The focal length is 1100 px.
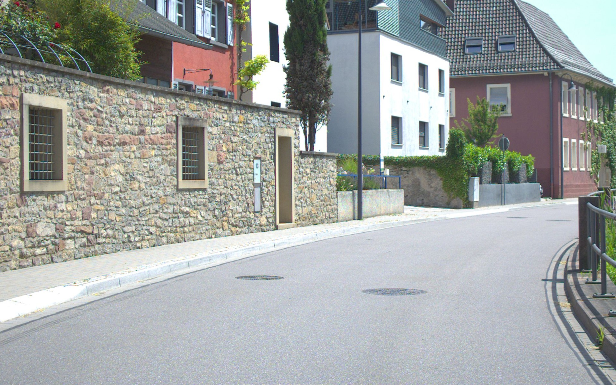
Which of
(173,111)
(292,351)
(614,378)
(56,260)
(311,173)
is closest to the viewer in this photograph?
(614,378)

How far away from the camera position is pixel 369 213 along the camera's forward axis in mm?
32531

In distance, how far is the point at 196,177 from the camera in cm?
2227

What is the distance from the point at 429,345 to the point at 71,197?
8267 mm

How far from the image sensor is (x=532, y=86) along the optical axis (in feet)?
206

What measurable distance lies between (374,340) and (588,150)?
58.9 metres

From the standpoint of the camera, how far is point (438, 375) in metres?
8.65

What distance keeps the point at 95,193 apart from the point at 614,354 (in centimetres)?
1007

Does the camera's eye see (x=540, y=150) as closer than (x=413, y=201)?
No

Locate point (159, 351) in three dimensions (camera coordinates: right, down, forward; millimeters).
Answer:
(-1274, 1403, 9560)

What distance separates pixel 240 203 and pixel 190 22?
6432 mm

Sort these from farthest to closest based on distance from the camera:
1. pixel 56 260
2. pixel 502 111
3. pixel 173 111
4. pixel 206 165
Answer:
pixel 502 111, pixel 206 165, pixel 173 111, pixel 56 260

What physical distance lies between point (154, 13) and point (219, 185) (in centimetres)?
386

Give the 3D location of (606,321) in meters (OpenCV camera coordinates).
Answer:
(3.02, 1.33, 11.05)

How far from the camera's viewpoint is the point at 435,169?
45.1 metres

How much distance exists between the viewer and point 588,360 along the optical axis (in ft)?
31.0

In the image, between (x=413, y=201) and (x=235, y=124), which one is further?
(x=413, y=201)

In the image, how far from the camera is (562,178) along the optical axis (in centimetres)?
6256

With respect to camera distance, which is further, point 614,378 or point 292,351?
point 292,351

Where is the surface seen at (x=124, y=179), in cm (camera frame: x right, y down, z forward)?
(-307, -15, 1859)

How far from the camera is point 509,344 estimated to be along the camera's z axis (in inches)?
404

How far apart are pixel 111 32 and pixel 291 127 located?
8.13m

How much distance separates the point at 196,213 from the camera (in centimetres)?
2151
